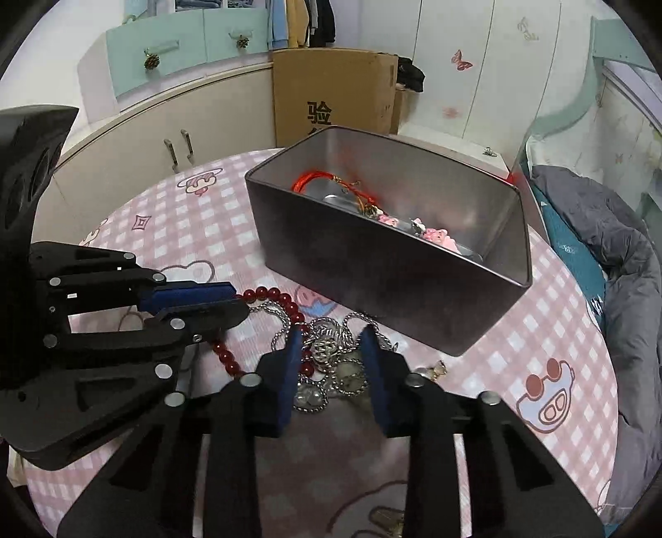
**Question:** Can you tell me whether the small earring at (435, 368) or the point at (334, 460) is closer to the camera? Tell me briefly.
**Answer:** The nearer one is the point at (334, 460).

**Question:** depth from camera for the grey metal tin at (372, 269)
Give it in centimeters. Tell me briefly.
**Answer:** Estimated at 11.5 cm.

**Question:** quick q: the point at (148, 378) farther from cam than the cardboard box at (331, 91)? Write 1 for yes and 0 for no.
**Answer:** 0

